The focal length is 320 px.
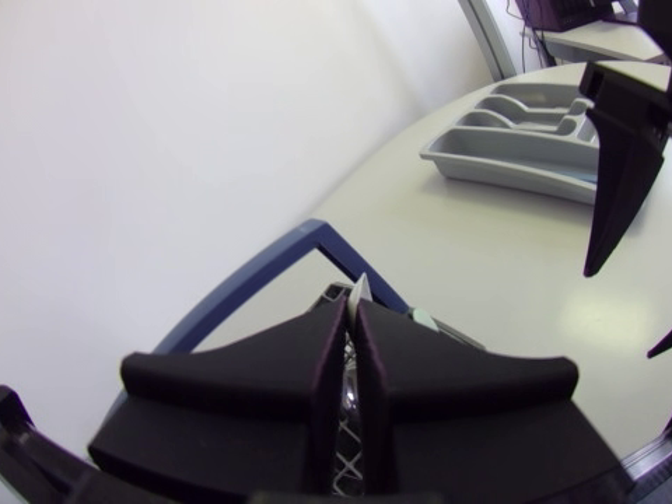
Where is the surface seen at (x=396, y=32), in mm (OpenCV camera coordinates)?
(171, -627, 743)

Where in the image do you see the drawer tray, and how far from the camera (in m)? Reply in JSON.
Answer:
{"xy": [503, 174], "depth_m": 0.374}

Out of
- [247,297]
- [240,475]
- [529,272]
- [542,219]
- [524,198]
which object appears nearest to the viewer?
[240,475]

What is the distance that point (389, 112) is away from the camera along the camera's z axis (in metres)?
0.78

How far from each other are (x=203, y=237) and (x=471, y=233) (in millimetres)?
484

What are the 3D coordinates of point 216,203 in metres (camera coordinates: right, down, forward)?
(-0.239, -0.093, 0.595)

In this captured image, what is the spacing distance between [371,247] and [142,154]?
44.9 centimetres

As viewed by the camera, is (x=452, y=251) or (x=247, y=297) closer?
(x=247, y=297)

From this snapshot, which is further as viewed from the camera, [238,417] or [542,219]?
[542,219]

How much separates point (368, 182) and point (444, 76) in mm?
561

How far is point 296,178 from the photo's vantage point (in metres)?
0.68

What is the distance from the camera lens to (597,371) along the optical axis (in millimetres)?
180

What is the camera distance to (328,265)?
0.51m

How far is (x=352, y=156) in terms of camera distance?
2.450 ft

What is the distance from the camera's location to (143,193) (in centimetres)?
51.0

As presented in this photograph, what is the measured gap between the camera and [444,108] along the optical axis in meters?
0.73

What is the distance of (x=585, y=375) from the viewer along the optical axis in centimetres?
18.5

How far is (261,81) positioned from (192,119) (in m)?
0.17
